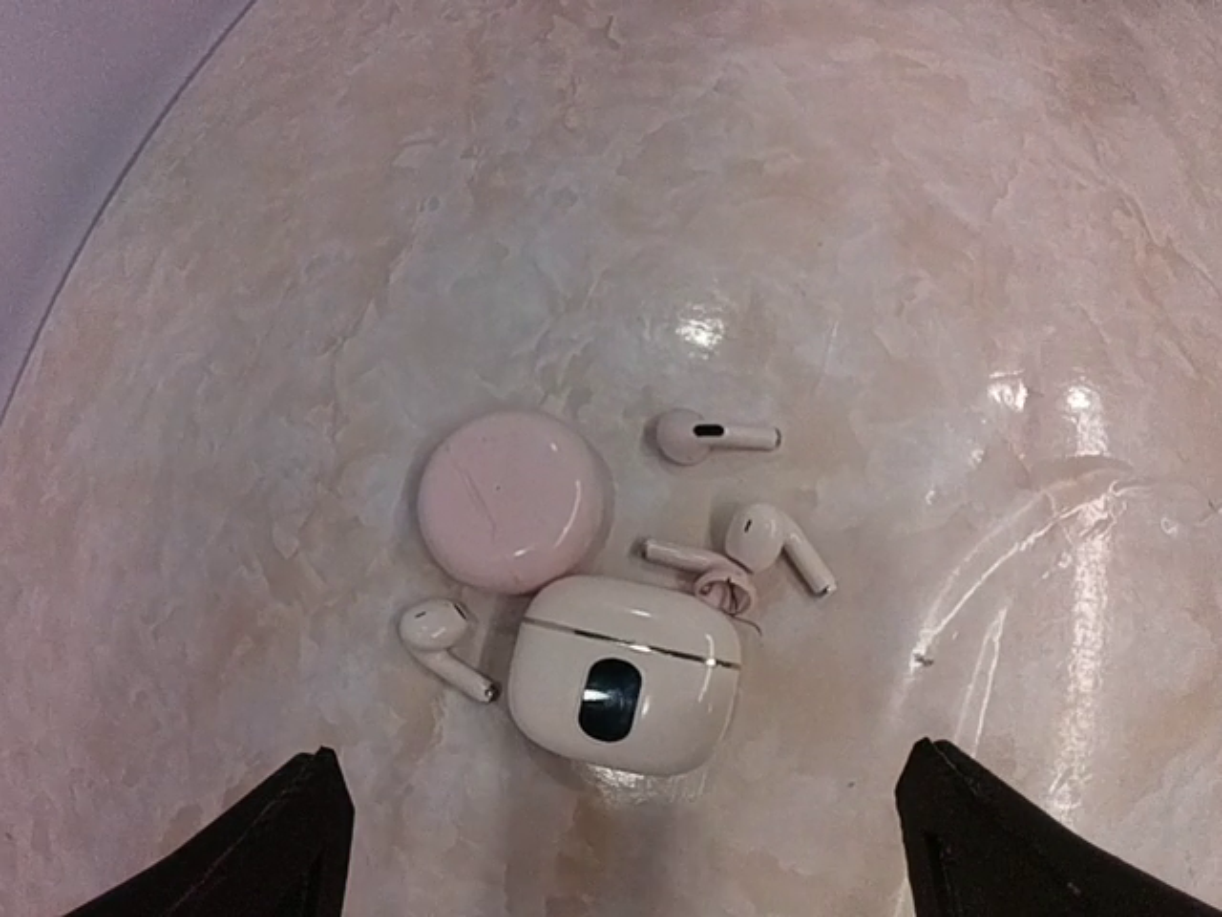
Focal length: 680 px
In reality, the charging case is 52 millimeters wide.
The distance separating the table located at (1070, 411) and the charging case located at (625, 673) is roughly 151 millimeters.
